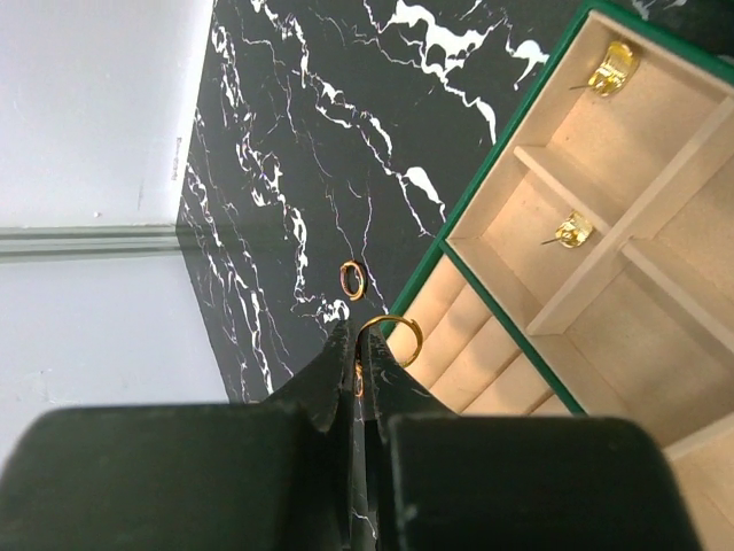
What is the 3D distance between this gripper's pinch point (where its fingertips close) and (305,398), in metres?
0.065

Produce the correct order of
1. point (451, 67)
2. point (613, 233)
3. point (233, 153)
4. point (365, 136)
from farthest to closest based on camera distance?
1. point (233, 153)
2. point (365, 136)
3. point (451, 67)
4. point (613, 233)

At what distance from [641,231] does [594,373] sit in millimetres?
48

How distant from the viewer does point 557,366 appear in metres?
0.138

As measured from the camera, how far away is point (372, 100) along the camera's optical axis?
0.235 metres

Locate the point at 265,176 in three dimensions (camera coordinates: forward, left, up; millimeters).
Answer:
(350, 81, 81)

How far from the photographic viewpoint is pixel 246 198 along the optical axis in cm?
38.7

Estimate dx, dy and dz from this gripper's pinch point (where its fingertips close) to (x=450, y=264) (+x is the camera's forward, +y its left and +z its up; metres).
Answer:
(0.022, -0.033, 0.025)

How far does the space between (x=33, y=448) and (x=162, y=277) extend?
0.598 m

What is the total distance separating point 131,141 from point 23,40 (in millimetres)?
131

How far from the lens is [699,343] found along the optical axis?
0.393 feet

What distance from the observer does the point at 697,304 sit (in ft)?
0.350

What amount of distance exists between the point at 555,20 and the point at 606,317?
0.331ft

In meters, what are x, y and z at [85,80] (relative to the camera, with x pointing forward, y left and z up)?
(0.446, 0.286, 0.201)

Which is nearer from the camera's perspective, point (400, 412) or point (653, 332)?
point (400, 412)

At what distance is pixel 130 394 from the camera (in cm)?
46.7

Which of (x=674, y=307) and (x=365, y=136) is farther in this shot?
(x=365, y=136)

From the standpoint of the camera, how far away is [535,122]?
140 mm

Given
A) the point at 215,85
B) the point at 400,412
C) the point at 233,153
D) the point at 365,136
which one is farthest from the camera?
the point at 215,85

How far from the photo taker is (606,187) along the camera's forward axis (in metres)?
0.137

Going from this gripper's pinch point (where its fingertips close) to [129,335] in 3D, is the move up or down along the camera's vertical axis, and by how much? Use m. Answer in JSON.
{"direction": "down", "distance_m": 0.045}

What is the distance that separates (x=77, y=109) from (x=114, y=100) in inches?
1.46

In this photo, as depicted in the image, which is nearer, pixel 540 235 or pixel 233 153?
pixel 540 235

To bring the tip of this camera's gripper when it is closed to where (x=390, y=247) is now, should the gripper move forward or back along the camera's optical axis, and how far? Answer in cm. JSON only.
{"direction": "forward", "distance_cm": 8.2}

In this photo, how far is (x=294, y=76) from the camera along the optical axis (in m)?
0.301

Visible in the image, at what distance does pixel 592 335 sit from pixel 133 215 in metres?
0.598

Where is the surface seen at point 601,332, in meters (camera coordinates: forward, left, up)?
(0.141, -0.074, -0.017)
